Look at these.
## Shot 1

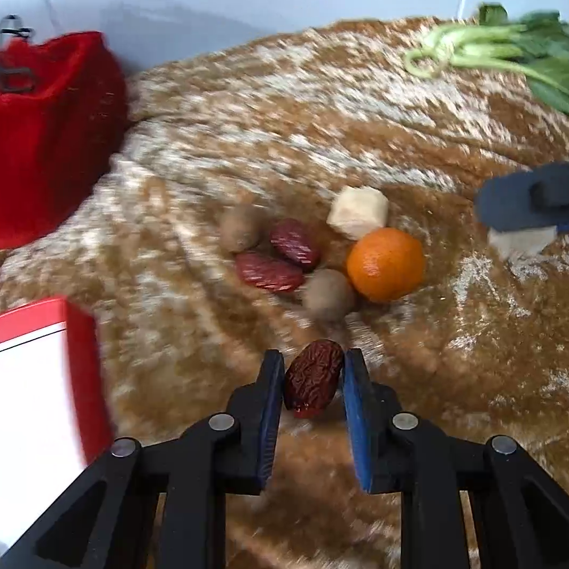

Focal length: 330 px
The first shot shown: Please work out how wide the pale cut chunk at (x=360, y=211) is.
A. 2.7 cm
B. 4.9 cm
A
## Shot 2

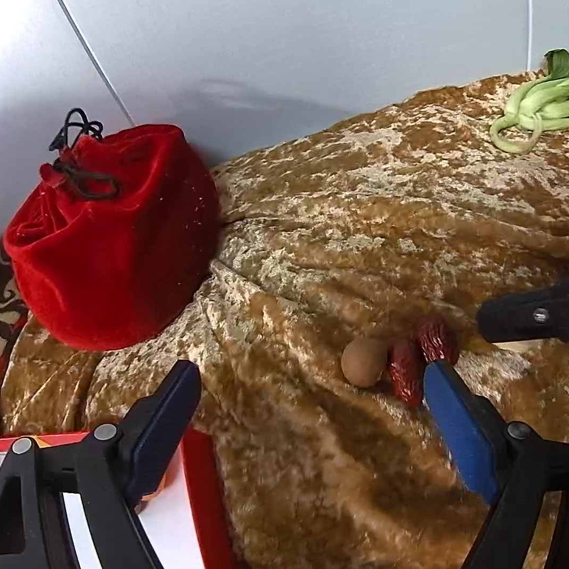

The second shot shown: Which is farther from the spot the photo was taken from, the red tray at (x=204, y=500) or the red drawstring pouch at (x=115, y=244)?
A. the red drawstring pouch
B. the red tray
A
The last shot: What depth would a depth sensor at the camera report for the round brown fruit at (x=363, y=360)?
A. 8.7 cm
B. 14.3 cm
B
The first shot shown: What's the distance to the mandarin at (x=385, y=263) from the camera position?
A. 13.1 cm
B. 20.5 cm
A
